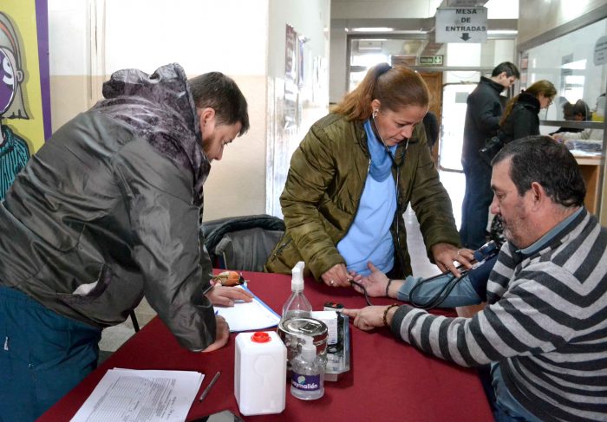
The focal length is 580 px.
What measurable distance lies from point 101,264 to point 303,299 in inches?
19.1

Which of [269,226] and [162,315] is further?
[269,226]

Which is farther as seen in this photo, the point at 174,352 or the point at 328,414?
the point at 174,352

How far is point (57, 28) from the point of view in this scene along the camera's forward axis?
9.75ft

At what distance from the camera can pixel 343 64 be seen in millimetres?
9414

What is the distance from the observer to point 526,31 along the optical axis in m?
6.55

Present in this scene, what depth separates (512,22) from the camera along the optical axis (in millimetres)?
8906

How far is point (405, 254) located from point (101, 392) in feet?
3.86

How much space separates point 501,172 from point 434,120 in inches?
180

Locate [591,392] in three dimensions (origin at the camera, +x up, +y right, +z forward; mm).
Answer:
(-395, 626, 1250)

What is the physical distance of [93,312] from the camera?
1288 millimetres

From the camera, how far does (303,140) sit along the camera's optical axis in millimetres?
1960

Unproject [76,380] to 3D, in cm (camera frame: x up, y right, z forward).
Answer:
(-39, -52, 131)

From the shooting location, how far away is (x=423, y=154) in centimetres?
202

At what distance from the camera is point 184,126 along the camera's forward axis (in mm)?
1206

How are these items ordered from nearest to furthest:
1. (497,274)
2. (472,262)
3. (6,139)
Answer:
(497,274) < (472,262) < (6,139)

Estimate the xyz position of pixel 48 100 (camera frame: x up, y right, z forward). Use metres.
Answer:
(0.57, -1.31, 2.94)

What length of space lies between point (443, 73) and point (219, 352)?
11.7m

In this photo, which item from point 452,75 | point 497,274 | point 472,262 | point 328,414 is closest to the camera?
point 328,414

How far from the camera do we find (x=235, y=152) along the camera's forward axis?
2.91 metres

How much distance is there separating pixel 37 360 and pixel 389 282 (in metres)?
1.00

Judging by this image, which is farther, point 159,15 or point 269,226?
point 159,15

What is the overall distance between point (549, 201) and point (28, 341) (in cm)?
119
